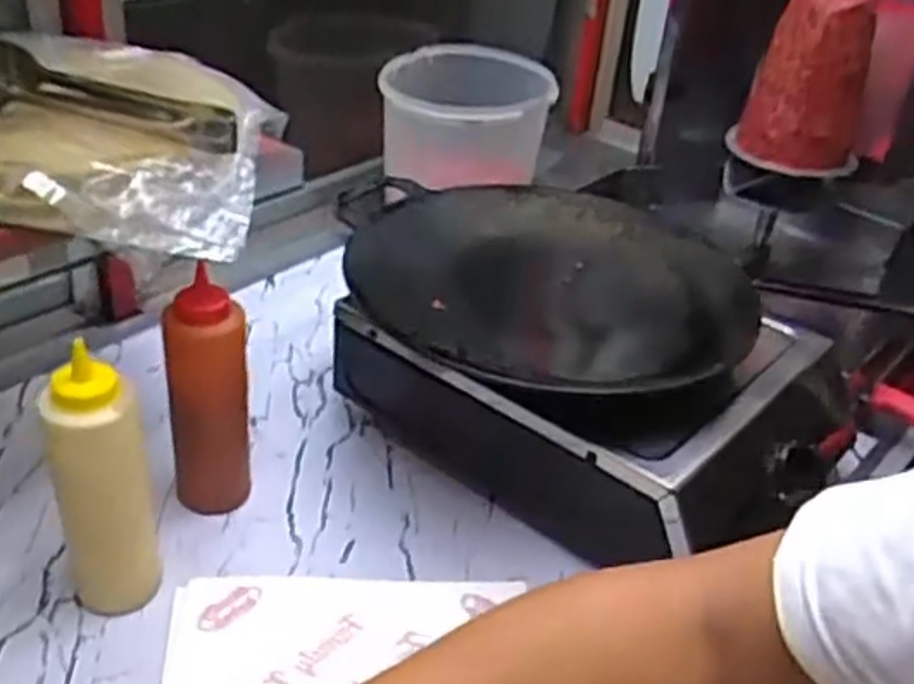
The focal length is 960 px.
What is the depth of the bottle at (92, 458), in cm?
64.6
